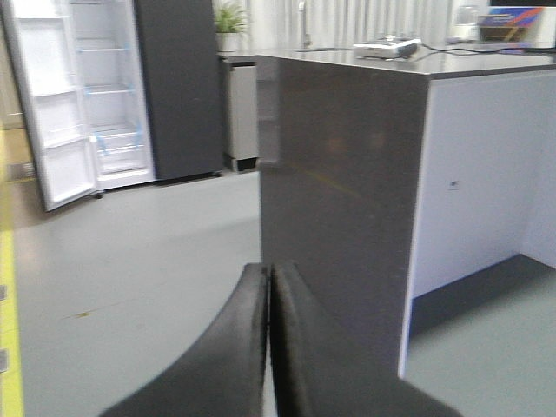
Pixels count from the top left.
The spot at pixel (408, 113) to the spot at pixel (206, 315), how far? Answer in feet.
~3.4 feet
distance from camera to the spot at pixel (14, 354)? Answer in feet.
~4.7 feet
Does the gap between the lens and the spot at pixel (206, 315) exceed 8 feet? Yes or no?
no
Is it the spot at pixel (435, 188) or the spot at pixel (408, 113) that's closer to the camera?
the spot at pixel (408, 113)
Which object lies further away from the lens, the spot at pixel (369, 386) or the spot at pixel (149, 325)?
the spot at pixel (149, 325)
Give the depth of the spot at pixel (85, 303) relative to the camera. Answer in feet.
~5.6 feet
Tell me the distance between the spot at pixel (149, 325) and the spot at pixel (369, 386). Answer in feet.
~5.4 feet
